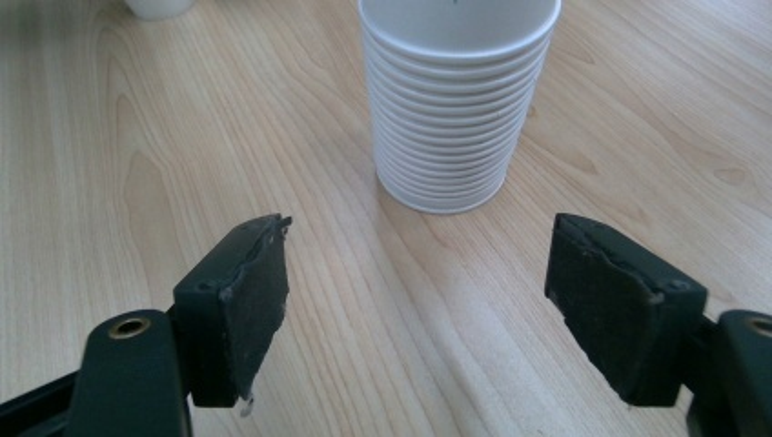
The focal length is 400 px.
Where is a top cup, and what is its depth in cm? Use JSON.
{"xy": [446, 31], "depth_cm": 12.0}
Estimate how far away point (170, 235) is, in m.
0.208
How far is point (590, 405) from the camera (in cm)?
15.6
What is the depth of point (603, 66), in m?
0.256
